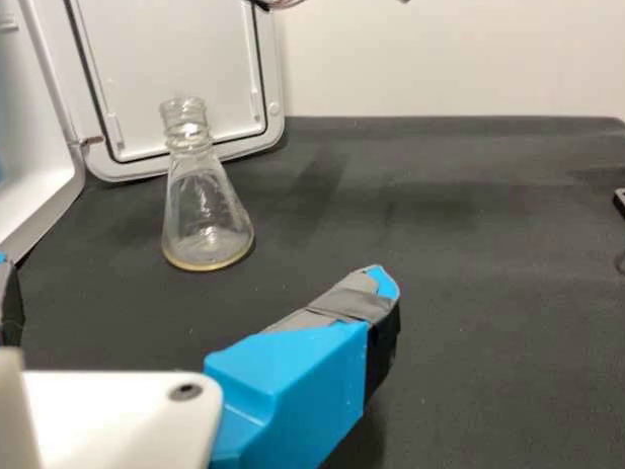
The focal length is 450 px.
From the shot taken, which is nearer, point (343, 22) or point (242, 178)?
point (242, 178)

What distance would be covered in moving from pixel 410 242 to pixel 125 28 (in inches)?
15.20

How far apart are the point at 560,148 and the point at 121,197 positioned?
1.803 feet

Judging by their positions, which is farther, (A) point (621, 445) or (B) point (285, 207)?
(B) point (285, 207)

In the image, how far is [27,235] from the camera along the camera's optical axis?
1.373ft

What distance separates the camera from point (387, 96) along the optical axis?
0.739 m

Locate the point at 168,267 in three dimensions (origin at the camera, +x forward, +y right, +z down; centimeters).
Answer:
(38.9, -12.3, 2.9)

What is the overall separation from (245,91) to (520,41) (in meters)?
0.403

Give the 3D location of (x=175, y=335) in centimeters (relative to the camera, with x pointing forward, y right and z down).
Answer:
(31.2, -9.4, 7.0)

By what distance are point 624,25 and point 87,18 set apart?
2.235 ft

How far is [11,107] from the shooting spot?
47.2 centimetres

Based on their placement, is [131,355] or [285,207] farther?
[285,207]

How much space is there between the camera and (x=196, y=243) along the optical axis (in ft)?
1.221

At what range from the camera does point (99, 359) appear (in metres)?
0.297

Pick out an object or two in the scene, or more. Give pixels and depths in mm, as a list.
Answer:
- flask (200,197): 365 mm

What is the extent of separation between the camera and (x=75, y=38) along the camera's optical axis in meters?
0.477

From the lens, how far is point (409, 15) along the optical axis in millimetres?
676

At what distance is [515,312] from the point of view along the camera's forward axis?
314mm
